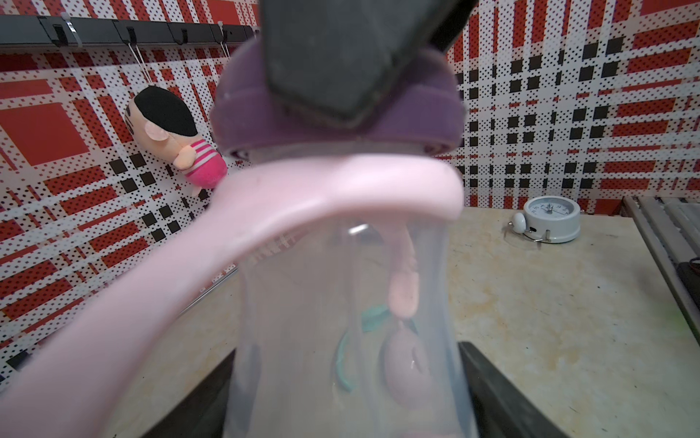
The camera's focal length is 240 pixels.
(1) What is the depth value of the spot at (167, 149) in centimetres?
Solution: 40cm
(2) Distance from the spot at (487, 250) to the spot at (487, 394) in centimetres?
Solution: 43cm
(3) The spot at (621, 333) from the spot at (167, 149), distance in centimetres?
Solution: 66cm
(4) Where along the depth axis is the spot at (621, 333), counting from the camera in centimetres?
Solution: 28cm
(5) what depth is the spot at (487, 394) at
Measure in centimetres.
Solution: 7cm
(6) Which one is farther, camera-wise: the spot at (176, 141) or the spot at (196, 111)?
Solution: the spot at (196, 111)
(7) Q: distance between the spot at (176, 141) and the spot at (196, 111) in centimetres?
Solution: 16cm
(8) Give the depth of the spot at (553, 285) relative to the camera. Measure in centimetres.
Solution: 35cm
